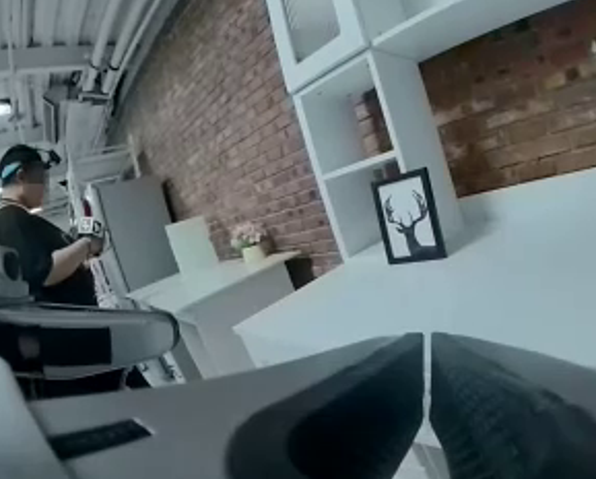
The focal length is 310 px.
Operator: Between point [592, 21] and point [578, 261], which is nearer the lens?
Robot: That would be point [578, 261].
Operator: Between point [392, 77] and point [207, 250], which is nearer the lens?
Robot: That would be point [392, 77].
Operator: Between point [234, 118] and point [326, 219], which is nearer the lens?
Robot: That would be point [326, 219].
Operator: I'd like to know the distance between point [209, 215] and point [578, 261]. A rough figure will do.
Robot: It's about 2.2 m.
Operator: Would you say point [209, 215] sits under 1 m away from the camera?
Robot: No.
Operator: What is the direct line distance between point [392, 77] and point [326, 219]? A rough figure will do.
Robot: About 0.8 m.
Operator: How far do you reckon point [234, 118] is from point [207, 250]? A rough figure will do.
Robot: It's about 0.9 m.
